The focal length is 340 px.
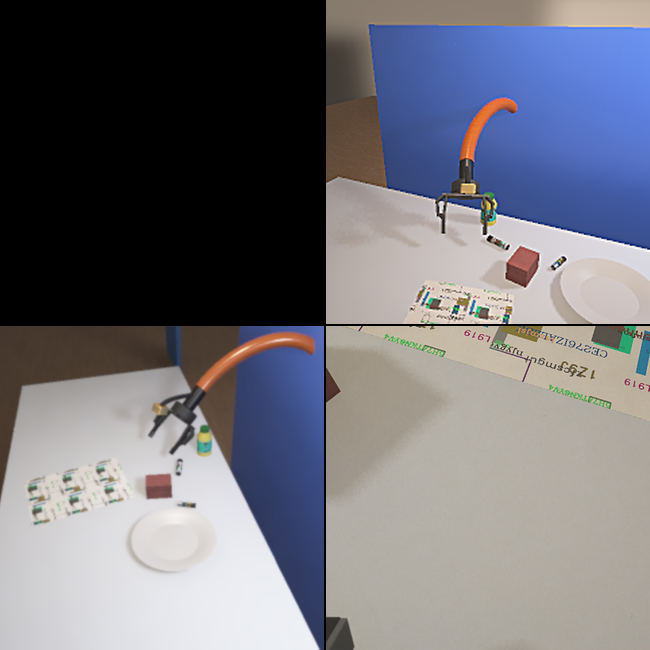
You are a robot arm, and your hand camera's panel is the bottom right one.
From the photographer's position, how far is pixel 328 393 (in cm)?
19.4

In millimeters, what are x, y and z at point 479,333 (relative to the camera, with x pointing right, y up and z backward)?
(-5, 99, -218)

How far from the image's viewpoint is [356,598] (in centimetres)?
15.8

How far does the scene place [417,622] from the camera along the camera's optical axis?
0.154m

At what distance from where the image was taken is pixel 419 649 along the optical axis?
0.150m

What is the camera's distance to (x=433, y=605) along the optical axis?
0.514 feet

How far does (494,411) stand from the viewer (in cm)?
19.6

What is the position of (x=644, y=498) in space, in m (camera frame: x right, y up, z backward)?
(0.084, -0.006, -0.176)

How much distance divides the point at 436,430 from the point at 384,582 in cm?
8.2

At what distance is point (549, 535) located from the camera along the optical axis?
0.553 feet

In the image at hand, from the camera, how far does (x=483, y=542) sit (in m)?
0.167

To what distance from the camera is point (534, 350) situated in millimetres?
214

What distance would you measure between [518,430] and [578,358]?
2.68 inches

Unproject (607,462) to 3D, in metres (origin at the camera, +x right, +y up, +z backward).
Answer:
(0.067, 0.014, -0.184)
